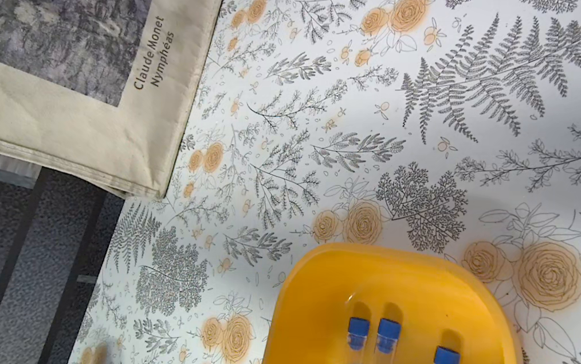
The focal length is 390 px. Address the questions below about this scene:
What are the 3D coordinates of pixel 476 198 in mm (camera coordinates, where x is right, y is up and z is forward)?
(135, -11, 260)

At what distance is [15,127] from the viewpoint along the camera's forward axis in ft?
1.718

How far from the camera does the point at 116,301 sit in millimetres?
584

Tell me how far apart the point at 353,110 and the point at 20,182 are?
532 mm

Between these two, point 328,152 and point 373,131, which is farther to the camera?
point 328,152

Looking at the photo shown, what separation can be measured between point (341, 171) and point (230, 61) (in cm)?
28.3

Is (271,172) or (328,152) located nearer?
(328,152)

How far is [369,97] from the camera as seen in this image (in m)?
0.360

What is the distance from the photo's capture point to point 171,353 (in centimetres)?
46.0

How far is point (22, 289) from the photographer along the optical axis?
2.134 ft

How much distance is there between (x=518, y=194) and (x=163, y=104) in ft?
1.604

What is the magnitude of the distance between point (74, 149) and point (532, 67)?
0.537 m

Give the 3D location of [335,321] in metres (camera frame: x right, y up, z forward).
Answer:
(0.038, -0.102, 0.299)

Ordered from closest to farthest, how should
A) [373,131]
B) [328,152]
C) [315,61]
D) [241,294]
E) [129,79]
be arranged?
[373,131] < [328,152] < [241,294] < [315,61] < [129,79]

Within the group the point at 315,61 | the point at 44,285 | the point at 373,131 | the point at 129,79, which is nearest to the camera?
the point at 373,131

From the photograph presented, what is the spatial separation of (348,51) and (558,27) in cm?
19.8

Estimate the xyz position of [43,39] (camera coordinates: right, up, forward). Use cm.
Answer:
(-29.3, 16.0, 52.4)

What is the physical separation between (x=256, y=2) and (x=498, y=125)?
407 millimetres

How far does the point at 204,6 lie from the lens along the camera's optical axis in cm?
62.4

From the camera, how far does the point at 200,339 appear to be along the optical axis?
0.432 m

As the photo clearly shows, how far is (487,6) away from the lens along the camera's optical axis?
0.981 ft

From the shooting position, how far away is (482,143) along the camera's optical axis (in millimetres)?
268

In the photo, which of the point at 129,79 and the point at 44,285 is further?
the point at 44,285
